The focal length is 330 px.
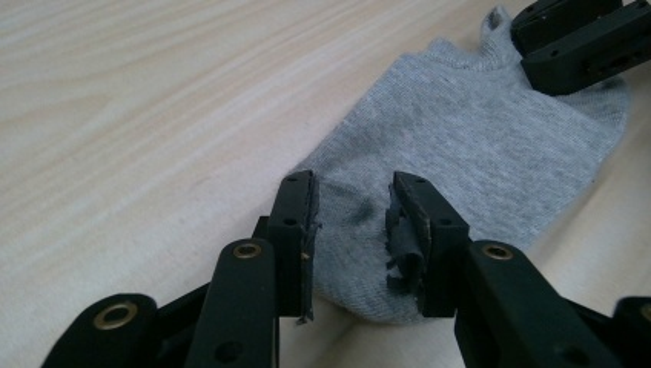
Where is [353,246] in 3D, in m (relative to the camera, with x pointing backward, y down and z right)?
(-0.096, 0.018, 0.008)

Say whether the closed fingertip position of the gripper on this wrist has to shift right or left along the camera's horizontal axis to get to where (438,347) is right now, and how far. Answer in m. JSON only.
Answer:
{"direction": "right", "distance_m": 0.026}

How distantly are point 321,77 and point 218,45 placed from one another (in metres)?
0.05

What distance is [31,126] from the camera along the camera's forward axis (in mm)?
130

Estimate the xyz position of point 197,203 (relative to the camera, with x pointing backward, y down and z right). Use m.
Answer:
(-0.120, 0.007, -0.046)

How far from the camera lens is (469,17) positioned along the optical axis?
0.18 meters

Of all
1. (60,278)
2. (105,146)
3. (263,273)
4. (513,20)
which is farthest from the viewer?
(513,20)

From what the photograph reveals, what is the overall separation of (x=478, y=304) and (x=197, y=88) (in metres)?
0.14

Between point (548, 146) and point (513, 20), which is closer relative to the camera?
point (548, 146)

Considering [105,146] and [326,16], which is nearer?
[105,146]

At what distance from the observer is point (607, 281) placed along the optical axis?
0.388ft

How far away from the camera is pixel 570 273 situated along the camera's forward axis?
11.8 cm

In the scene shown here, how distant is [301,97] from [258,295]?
0.350ft

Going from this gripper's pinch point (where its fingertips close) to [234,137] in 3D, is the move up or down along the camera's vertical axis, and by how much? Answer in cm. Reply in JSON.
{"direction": "up", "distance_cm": 2.7}

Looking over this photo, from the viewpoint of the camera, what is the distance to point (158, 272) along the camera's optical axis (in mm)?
108

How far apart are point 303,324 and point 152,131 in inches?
3.74

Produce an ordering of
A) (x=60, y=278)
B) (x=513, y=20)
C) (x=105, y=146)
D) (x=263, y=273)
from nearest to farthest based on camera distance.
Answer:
(x=263, y=273)
(x=60, y=278)
(x=105, y=146)
(x=513, y=20)

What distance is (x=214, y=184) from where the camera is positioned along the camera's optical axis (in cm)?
12.4

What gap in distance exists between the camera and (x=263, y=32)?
0.543 ft

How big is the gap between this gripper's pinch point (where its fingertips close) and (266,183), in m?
0.04

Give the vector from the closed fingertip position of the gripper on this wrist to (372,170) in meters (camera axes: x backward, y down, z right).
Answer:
(-0.001, -0.012, 0.006)

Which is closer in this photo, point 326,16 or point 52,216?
point 52,216

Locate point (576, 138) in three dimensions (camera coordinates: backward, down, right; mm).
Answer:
(-135, -19, 103)

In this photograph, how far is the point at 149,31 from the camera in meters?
0.16

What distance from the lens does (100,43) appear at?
15.4 centimetres

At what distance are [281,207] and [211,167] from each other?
0.191 ft

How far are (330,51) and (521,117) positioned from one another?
0.09m
